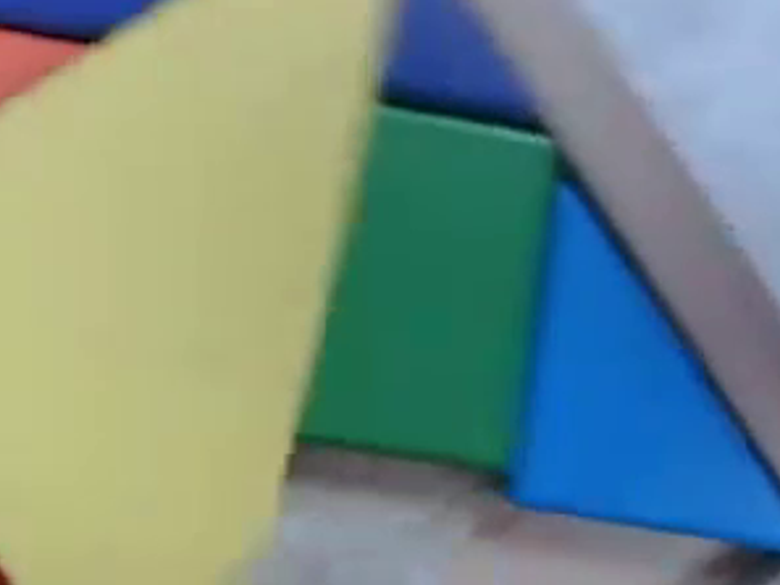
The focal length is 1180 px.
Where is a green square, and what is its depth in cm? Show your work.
Position in the image: (416, 379)
Opposite edges: (403, 456), (461, 122)
Size in pixels = sqrt((461 - 403)^2 + (456 - 122)^2) = 339 px
Actual size: about 3.4 cm
Depth = focal length * actual size / size in pixels = 1180 * 3.4 / 339 = 11.8 cm
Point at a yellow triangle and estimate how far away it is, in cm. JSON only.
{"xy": [80, 295], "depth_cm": 11.9}
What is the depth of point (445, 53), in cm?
11.9
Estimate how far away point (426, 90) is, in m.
0.119
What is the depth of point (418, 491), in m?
0.131
